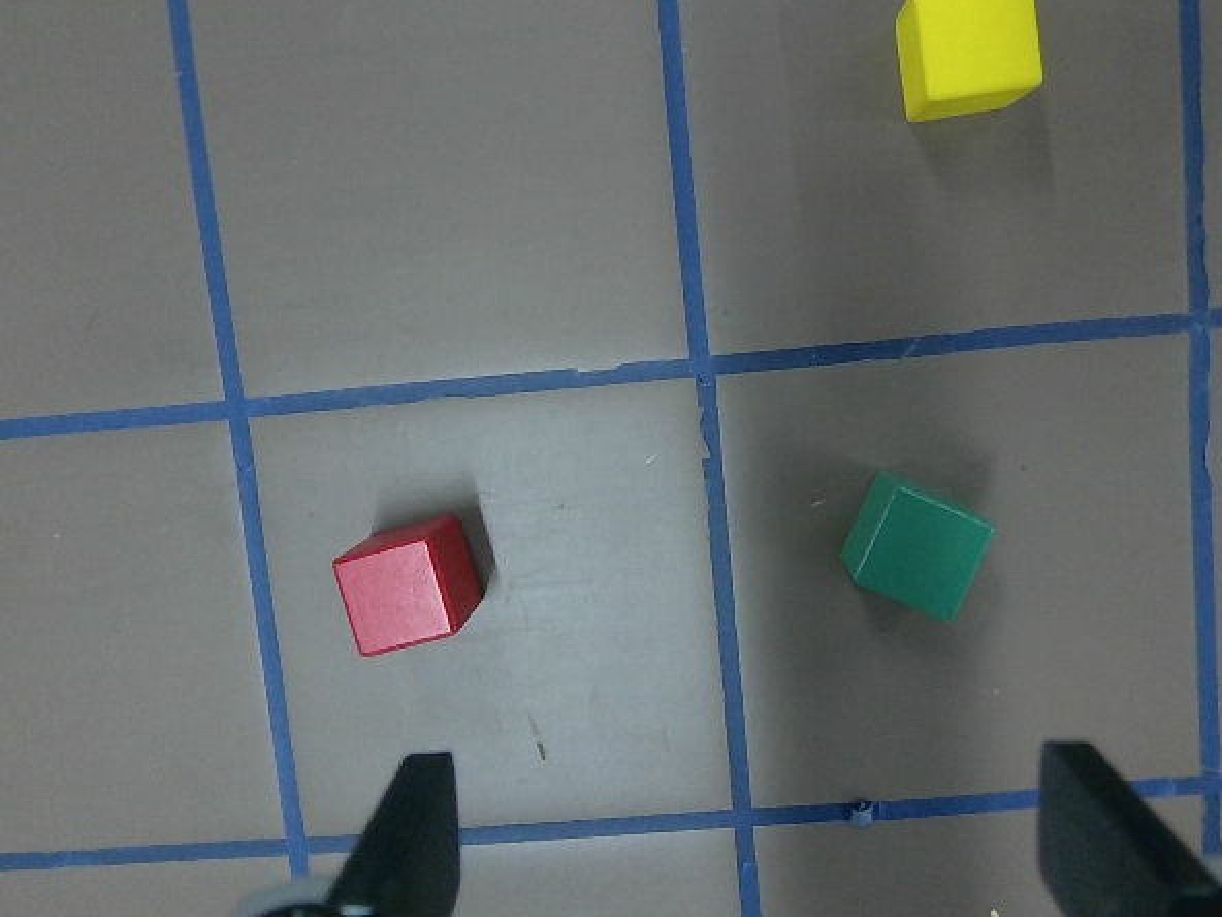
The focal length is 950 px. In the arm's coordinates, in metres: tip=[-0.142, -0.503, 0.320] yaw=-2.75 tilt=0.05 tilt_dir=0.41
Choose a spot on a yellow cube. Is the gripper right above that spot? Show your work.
Yellow cube: at (965, 29)
Spot straight below the gripper: (723, 469)
Error right in the image ≈ 0.104 m
Error up in the image ≈ 0.198 m
Image right, in the arm's axes = (cos(yaw), sin(yaw)) = (cos(-2.75), sin(-2.75)) = (-0.924, -0.382)
Image up, in the arm's axes = (-sin(yaw), cos(yaw)) = (0.382, -0.924)
Move = error right × image right + error up × image up = 0.104 × (-0.924, -0.382) + 0.198 × (0.382, -0.924) = (-0.020, -0.223) m
New position = tip + move = (-0.142, -0.503) + (-0.020, -0.223) = (-0.162, -0.726) m
Distance to move = √((-0.020)² + (-0.223)²) = 0.224 m
Lined up (within 0.02 m)? 0.224 ≥ 0.02, so no
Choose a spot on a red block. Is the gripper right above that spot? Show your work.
Red block: at (409, 587)
Spot straight below the gripper: (723, 469)
Error right in the image ≈ -0.147 m
Error up in the image ≈ -0.049 m
Image right, in the arm's axes = (cos(yaw), sin(yaw)) = (cos(-2.75), sin(-2.75)) = (-0.924, -0.382)
Image up, in the arm's axes = (-sin(yaw), cos(yaw)) = (0.382, -0.924)
Move = error right × image right + error up × image up = -0.147 × (-0.924, -0.382) + (-0.049) × (0.382, -0.924) = (0.117, 0.101) m
New position = tip + move = (-0.142, -0.503) + (0.117, 0.101) = (-0.025, -0.402) m
Distance to move = √(0.117² + 0.101²) = 0.155 m
Lined up (within 0.02 m)? 0.155 ≥ 0.02, so no
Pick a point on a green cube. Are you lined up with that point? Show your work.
Green cube: at (915, 550)
Spot straight below the gripper: (723, 469)
Error right in the image ≈ 0.087 m
Error up in the image ≈ -0.030 m
Image right, in the arm's axes = (cos(yaw), sin(yaw)) = (cos(-2.75), sin(-2.75)) = (-0.924, -0.382)
Image up, in the arm's axes = (-sin(yaw), cos(yaw)) = (0.382, -0.924)
Move = error right × image right + error up × image up = 0.087 × (-0.924, -0.382) + (-0.030) × (0.382, -0.924) = (-0.092, -0.006) m
New position = tip + move = (-0.142, -0.503) + (-0.092, -0.006) = (-0.234, -0.509) m
Distance to move = √((-0.092)² + (-0.006)²) = 0.092 m
Lined up (within 0.02 m)? 0.092 ≥ 0.02, so no
